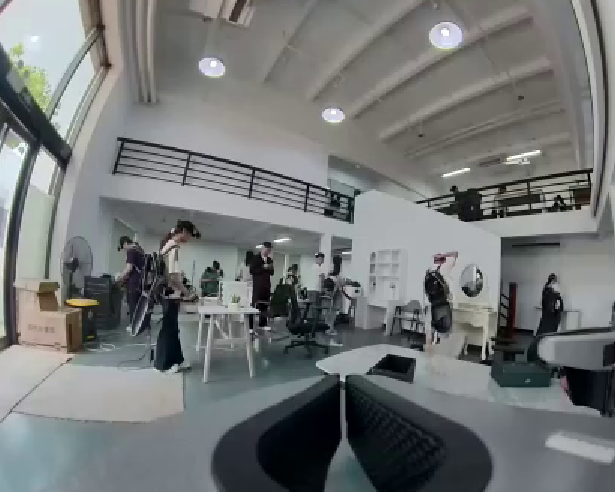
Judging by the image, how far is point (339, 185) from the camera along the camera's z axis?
8.809m

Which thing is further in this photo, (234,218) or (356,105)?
(356,105)

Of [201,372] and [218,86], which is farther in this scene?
[218,86]

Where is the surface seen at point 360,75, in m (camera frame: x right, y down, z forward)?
(1.312, -4.747, 5.421)

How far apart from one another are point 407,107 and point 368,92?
4.448 ft

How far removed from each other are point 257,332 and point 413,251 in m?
3.752

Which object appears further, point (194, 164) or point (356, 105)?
point (356, 105)

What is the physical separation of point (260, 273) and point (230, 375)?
211.5 centimetres

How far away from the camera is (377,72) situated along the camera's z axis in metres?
5.204

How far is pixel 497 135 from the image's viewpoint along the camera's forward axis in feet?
19.313

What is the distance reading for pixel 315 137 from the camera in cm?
660.1

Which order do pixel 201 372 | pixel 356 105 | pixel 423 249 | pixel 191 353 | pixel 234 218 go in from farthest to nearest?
pixel 356 105, pixel 234 218, pixel 423 249, pixel 191 353, pixel 201 372

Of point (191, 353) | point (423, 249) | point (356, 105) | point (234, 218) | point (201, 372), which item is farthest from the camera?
point (356, 105)

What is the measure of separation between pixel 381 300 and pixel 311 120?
557.3 centimetres

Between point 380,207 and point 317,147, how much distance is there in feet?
8.819

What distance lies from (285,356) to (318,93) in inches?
265.72

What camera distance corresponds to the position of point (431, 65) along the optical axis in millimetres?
4483

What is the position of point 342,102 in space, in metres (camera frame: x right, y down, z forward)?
(0.997, -4.579, 6.587)

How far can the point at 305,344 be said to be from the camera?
3.212m

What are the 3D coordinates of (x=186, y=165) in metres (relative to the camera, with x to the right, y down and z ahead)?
(-2.713, -1.800, 4.803)

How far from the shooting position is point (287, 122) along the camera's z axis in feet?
20.225

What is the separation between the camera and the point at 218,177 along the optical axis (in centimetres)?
520.1

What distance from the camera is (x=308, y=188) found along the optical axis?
6312mm
